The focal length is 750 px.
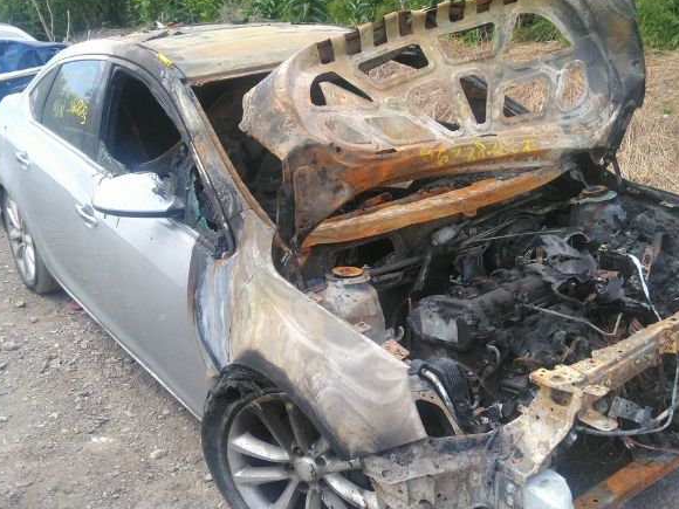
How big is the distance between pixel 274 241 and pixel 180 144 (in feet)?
2.83

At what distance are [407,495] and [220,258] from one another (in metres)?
1.21

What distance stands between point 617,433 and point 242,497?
1483 millimetres

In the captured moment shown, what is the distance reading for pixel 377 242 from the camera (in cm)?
328

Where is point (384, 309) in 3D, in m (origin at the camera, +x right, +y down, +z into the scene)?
(0.19, 0.24, 3.24)

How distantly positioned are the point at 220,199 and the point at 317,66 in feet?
2.16

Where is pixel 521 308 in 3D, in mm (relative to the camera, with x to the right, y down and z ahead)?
(734, 218, 3027)

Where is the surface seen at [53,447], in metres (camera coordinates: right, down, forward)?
(-1.46, 0.98, 3.77)

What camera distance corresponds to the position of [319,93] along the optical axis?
319 centimetres

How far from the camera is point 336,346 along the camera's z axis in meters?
2.48

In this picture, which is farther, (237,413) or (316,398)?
(237,413)

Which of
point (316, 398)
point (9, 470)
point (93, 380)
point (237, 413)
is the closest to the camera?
point (316, 398)

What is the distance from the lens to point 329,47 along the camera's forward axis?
2.97 metres

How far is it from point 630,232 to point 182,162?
6.80 feet

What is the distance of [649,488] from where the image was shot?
127 inches

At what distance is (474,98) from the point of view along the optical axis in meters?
4.08

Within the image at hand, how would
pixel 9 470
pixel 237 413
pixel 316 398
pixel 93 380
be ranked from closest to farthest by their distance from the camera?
1. pixel 316 398
2. pixel 237 413
3. pixel 9 470
4. pixel 93 380

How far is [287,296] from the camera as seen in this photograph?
268 centimetres

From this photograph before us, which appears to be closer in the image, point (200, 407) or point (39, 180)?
point (200, 407)

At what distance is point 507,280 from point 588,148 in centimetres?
84

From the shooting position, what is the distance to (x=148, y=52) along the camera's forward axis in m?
3.57

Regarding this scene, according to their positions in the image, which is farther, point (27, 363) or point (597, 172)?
point (27, 363)

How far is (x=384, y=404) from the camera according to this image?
7.77ft
